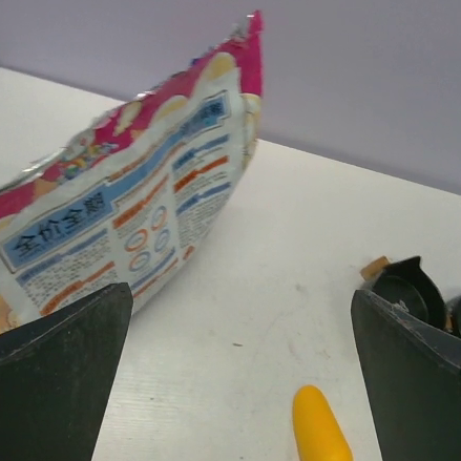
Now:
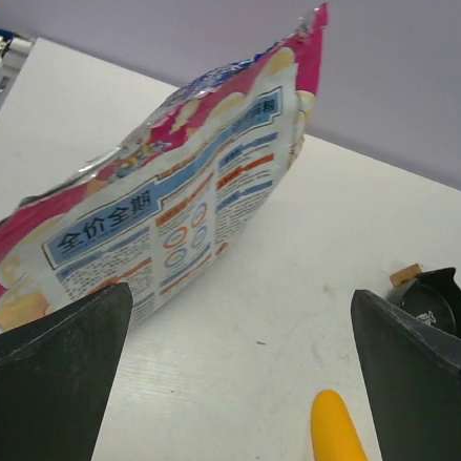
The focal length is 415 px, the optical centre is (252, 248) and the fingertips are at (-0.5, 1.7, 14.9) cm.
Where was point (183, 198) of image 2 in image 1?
[138, 200]
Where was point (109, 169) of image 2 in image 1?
[56, 170]
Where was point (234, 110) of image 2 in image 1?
[180, 113]
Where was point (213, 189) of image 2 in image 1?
[170, 192]
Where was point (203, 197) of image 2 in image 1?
[160, 200]
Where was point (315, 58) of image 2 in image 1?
[256, 62]
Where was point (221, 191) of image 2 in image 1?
[178, 194]
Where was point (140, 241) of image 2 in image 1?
[99, 243]
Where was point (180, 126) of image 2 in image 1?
[124, 128]
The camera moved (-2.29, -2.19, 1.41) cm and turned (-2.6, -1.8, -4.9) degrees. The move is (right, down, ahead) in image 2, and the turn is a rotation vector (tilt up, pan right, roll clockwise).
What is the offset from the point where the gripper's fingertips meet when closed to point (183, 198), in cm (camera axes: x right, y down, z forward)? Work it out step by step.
Match in image 1: (138, 200)
Lens distortion: small
With the camera's turn undone = (138, 200) rotated by (2.6, 1.8, 4.9) degrees = (156, 172)
Shift in x = 156 - 183 = -27 px
Pixels from centre = 156 - 252 = -96 px
Depth = (focal length · move right - pixels from centre · move ahead) / shift = (415 · (-2.29) - (-96) · 1.41) / (-27) = (-950.35 - (-135.36)) / (-27) = -814.99 / (-27) = 30.2 cm
Right of the camera = (x - centre x) · depth / focal length = (183 - 252) · 30.2 / 415 = -5.0 cm
Down from the camera = (y - centre y) · depth / focal length = (198 - 248) · 30.2 / 415 = -3.6 cm
Offset = (right, down, depth) - fingertips = (-5.0, -3.6, 30.2) - (-0.5, 1.7, 14.9) = (-4.5, -5.3, 15.3) cm
Between the fingers? no
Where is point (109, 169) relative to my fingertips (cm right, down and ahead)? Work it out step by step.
Match in image 1: (56, 170)
Lens distortion: small
With the camera's turn undone = (56, 170) rotated by (2.6, 1.8, 4.9) degrees = (78, 136)
Shift in y = 136 - 169 = -33 px
Pixels from centre = 136 - 248 = -112 px
Depth = (focal length · move down - pixels from centre · move ahead) / shift = (415 · (-2.19) - (-112) · 1.41) / (-33) = (-908.85 - (-157.92)) / (-33) = -750.93 / (-33) = 22.8 cm
Right of the camera = (x - centre x) · depth / focal length = (109 - 252) · 22.8 / 415 = -7.9 cm
Down from the camera = (y - centre y) · depth / focal length = (169 - 248) · 22.8 / 415 = -4.3 cm
Offset = (right, down, depth) - fingertips = (-7.9, -4.3, 22.8) - (-0.5, 1.7, 14.9) = (-7.4, -6.0, 7.9) cm
Between the fingers? no
